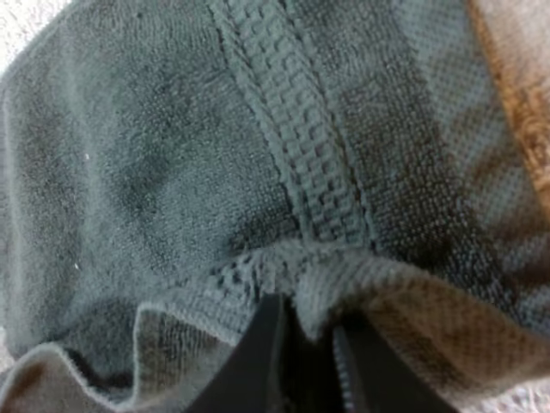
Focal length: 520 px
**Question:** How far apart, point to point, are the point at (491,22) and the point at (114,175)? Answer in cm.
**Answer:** Roughly 11.6 cm

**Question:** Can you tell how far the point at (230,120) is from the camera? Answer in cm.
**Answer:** Roughly 14.6 cm

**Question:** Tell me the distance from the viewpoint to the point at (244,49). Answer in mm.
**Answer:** Roughly 140 mm

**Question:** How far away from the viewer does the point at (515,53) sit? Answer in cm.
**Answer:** Roughly 13.0 cm

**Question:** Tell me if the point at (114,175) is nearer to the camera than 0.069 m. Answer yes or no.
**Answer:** No

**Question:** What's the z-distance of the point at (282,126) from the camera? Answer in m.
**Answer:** Roughly 0.135 m

